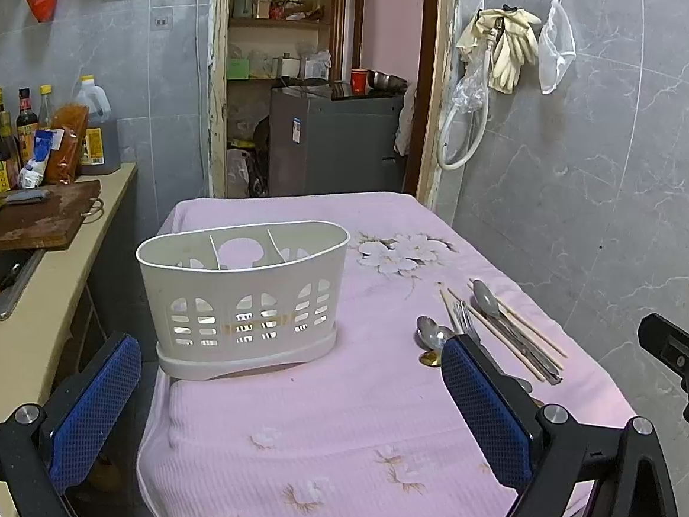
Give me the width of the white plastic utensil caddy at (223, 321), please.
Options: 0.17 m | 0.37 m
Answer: 0.17 m
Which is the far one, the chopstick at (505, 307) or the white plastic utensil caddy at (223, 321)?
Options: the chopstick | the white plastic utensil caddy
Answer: the chopstick
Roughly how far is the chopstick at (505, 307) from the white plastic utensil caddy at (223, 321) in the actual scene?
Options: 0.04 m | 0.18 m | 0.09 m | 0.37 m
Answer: 0.37 m
